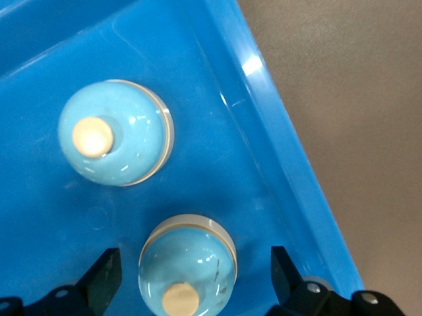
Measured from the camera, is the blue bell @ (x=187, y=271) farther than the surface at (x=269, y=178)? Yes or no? no
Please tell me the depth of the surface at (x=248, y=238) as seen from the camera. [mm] 173 mm
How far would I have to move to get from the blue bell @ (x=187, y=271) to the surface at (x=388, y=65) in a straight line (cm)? 17.3 cm
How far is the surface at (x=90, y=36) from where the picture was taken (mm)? 157 mm
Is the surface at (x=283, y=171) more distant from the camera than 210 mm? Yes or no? no
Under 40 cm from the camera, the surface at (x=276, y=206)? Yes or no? yes
